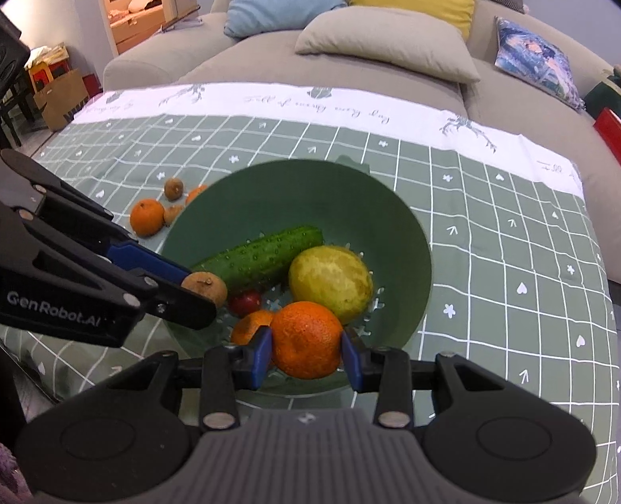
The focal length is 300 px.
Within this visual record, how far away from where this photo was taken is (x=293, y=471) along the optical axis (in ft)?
0.128

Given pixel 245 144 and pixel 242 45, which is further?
pixel 242 45

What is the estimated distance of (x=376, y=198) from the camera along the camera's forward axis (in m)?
0.250

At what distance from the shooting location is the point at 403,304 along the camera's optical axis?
216 millimetres

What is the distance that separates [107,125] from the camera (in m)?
0.509

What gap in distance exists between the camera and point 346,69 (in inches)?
22.99

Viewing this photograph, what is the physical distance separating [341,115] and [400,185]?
19.0 centimetres

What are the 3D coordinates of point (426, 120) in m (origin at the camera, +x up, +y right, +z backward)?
(0.234, 0.204, -0.465)

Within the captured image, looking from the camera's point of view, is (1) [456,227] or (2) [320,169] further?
(1) [456,227]

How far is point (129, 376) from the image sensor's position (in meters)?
0.068

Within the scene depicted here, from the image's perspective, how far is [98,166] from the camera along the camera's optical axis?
1.331 feet

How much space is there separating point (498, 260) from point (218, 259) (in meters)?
0.293

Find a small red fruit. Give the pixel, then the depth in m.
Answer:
[245,302], 0.238 m

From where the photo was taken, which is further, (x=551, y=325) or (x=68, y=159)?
(x=68, y=159)

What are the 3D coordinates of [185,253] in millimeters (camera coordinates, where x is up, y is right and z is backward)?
(0, -101, -226)

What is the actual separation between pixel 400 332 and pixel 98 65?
102.35 inches

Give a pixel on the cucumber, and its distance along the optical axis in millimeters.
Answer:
(260, 256), 234 millimeters

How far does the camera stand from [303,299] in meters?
0.221

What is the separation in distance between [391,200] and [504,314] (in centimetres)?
17.1
